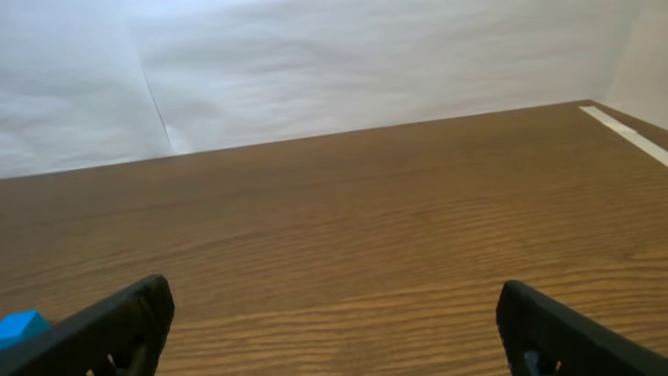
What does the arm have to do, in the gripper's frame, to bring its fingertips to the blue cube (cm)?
27.0 centimeters to the left, 16.5 centimeters down and 12.5 centimeters forward.
